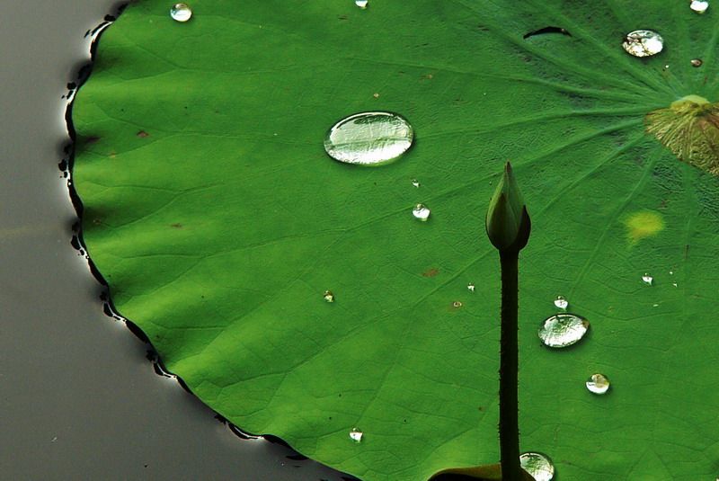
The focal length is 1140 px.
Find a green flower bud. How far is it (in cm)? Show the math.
Location: (508, 216)
Edge pixels: (507, 163), (509, 251)
Apparent size = sqrt((509 - 507)^2 + (251 - 163)^2) = 88 px
Actual size: about 3.7 cm
Depth = focal length * actual size / apparent size = 1140 * 3.7 / 88 = 47.9 cm
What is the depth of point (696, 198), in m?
0.682
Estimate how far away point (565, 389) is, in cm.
63.9
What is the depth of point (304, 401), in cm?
64.7
